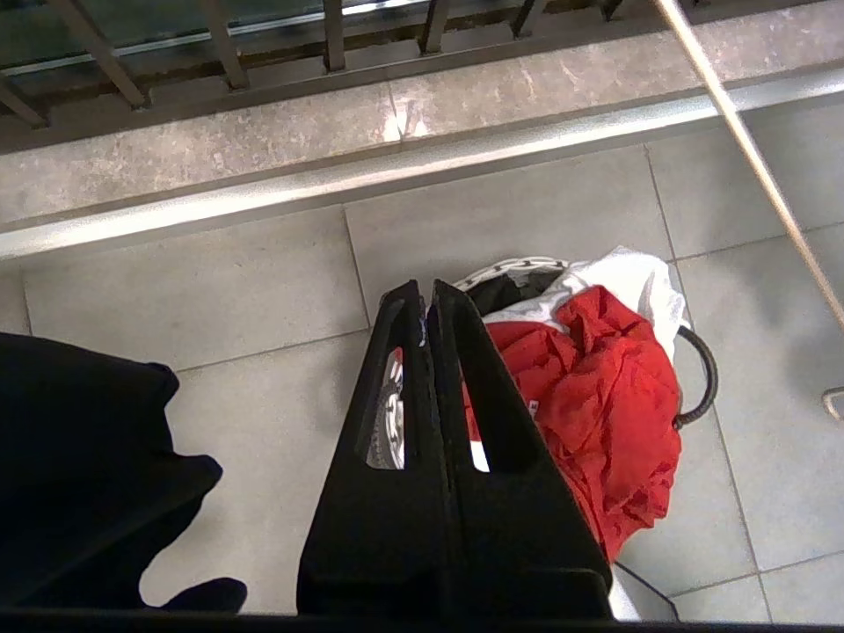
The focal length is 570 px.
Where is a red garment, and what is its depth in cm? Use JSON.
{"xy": [594, 372], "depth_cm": 66.4}
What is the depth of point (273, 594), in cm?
103.0
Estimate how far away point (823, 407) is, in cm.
111.0
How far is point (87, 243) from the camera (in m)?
0.996
